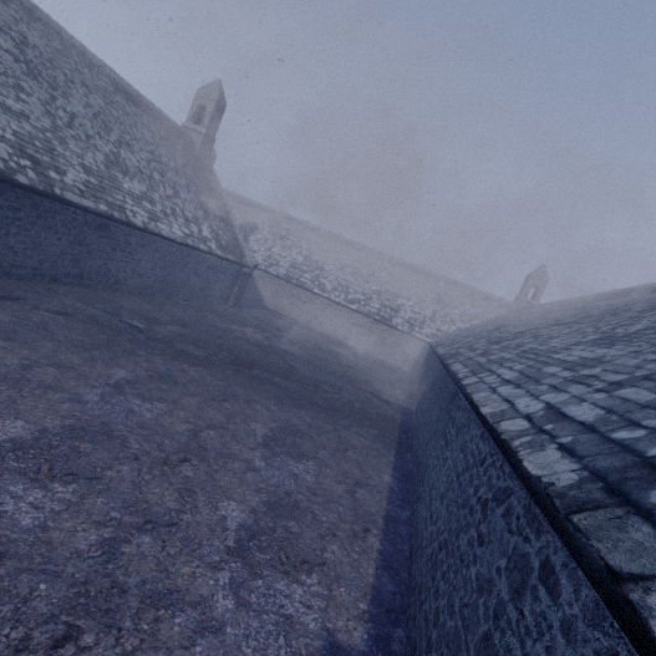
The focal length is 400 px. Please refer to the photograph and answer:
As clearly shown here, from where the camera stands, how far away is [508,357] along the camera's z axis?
9442mm

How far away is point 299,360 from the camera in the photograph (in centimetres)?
1851

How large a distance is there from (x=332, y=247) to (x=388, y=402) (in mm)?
24284

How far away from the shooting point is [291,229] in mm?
40080

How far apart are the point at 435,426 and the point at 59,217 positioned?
1307cm

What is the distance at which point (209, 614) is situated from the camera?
13.4ft

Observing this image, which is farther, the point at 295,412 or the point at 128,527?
the point at 295,412

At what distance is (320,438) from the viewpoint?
10.1m

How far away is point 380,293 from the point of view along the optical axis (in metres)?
35.4

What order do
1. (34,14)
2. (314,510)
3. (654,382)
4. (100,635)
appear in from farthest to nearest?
(34,14) > (314,510) > (654,382) > (100,635)

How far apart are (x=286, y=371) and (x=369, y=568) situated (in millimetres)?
9932

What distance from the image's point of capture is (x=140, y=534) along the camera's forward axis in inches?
184

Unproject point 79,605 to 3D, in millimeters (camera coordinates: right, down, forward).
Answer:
(-2290, 2551, 3579)

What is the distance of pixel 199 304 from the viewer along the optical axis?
21.8 meters

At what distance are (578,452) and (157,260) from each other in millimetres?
17933

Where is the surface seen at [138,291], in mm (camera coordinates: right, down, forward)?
(-8429, -1602, 17477)

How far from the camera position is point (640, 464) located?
9.06ft

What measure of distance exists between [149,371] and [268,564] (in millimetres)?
6085

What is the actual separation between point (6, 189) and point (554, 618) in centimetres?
1434

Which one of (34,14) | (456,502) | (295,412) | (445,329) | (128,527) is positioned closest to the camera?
(128,527)

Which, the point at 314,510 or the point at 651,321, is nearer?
the point at 314,510

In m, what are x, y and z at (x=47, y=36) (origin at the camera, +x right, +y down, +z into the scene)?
(-10.91, -11.33, 15.23)

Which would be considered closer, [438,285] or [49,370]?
[49,370]
